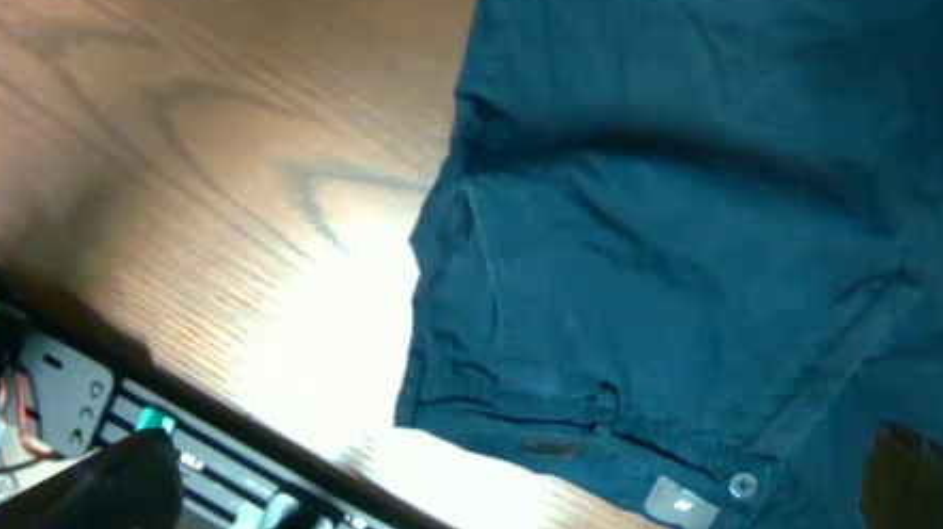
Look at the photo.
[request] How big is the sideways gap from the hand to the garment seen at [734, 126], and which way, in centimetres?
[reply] right 12.4
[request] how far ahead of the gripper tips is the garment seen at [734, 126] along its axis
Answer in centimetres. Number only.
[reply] 31.3
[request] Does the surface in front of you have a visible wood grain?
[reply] Yes, a wood grain pattern is visible on the surface.
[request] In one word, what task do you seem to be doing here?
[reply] Folding
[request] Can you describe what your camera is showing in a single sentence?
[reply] A dark blue-green piece of clothing lies on a wood-grain surface, with dark gripper tips at the lower edges and some metal hardware with wires in the lower left corner.
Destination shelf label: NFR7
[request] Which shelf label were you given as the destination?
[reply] The destination shelf label is NFR7.
